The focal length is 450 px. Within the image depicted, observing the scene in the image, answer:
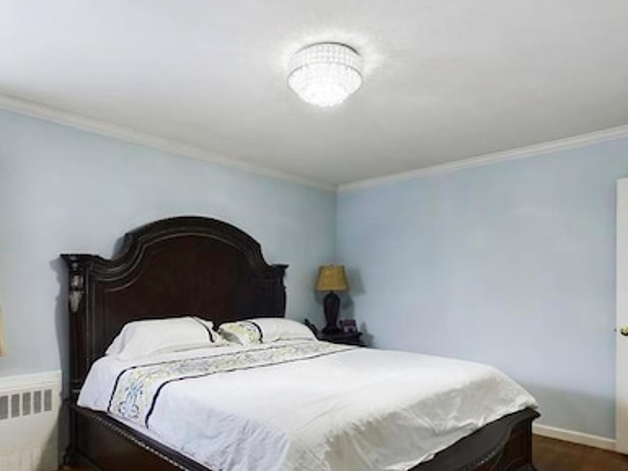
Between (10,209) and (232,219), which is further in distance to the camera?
(232,219)

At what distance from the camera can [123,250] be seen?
3.10 m

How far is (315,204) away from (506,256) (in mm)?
1923

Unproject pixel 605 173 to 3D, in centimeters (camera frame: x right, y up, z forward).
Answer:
(209, 42, 352)

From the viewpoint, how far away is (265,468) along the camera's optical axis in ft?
4.85

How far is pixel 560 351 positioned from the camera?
3563 mm

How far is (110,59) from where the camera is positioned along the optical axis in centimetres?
230

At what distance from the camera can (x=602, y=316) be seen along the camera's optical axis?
3412mm

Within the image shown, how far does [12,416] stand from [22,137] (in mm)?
1724

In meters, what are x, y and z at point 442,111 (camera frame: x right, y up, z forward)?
(0.81, 0.77, 3.08)

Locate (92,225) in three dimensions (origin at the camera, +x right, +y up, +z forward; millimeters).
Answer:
(-1555, 60, 3038)

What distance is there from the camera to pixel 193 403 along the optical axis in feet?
6.22

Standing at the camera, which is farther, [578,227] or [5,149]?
[578,227]

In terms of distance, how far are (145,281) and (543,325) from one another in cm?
309

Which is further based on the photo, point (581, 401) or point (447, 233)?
point (447, 233)

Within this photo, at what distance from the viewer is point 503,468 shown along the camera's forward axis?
2382 mm

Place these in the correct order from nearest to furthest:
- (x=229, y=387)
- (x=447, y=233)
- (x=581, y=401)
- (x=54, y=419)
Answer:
(x=229, y=387)
(x=54, y=419)
(x=581, y=401)
(x=447, y=233)

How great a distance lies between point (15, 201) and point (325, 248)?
9.84ft

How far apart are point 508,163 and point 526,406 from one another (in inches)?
83.1

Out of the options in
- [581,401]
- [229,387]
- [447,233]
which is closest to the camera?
[229,387]

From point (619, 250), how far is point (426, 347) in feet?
5.59

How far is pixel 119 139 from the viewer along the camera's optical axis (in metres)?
3.26

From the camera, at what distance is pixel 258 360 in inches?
106
